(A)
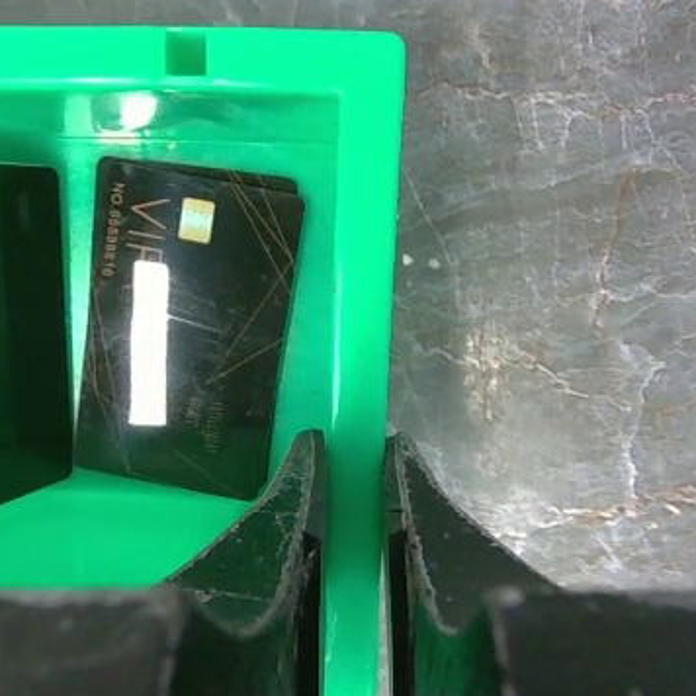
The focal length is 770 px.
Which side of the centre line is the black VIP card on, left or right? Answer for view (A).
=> Left.
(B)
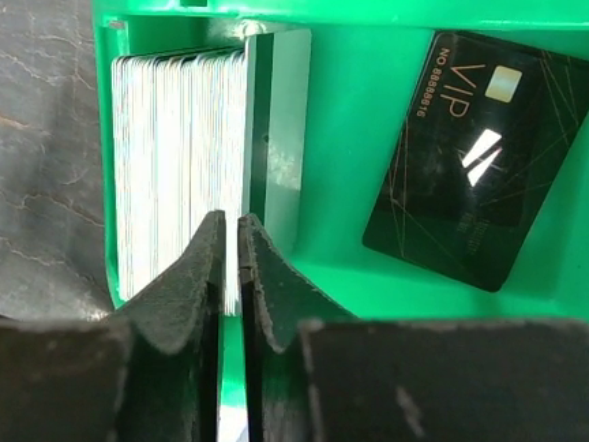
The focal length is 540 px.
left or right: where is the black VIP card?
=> Right.
